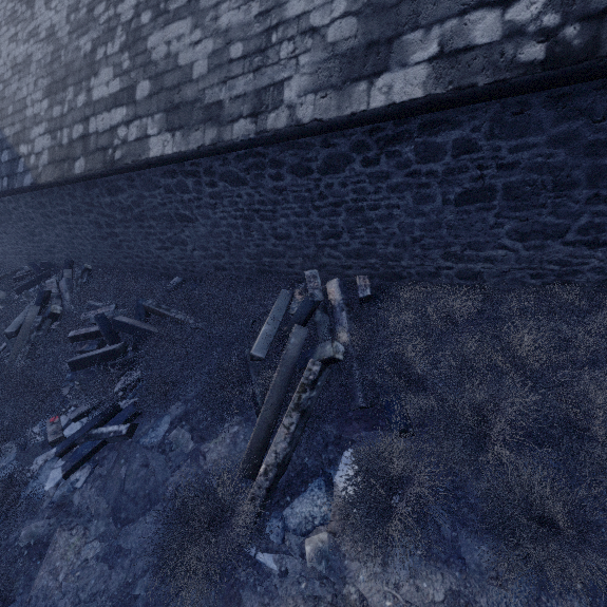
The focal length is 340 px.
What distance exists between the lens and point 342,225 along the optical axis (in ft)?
15.5

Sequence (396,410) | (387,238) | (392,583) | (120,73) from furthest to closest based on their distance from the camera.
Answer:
(120,73)
(387,238)
(396,410)
(392,583)

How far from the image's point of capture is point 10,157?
24.8 feet

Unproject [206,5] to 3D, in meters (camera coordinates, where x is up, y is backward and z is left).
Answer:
(4.00, -4.45, 1.30)

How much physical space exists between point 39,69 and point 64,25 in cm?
108

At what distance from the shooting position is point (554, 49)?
2486mm

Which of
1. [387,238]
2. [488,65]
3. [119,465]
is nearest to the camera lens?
[488,65]

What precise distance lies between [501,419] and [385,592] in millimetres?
1868

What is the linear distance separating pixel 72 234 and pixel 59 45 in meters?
3.93

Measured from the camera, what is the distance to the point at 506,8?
2659 millimetres

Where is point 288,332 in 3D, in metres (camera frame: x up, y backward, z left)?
(-0.41, -5.00, 0.21)

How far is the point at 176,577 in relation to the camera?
364cm

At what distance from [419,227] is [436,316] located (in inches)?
48.1

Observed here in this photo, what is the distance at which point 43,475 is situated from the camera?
521cm

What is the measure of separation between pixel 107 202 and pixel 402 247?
19.0 ft

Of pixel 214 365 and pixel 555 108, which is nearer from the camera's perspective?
pixel 555 108

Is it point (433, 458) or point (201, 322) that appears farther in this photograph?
point (201, 322)

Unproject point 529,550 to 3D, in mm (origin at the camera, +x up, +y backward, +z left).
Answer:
(-1873, -2583, -1720)

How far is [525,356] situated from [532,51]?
285 centimetres

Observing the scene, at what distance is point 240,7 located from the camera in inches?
163

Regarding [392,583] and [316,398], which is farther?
[316,398]

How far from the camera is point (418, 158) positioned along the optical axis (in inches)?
142

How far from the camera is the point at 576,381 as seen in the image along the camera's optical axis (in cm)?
342
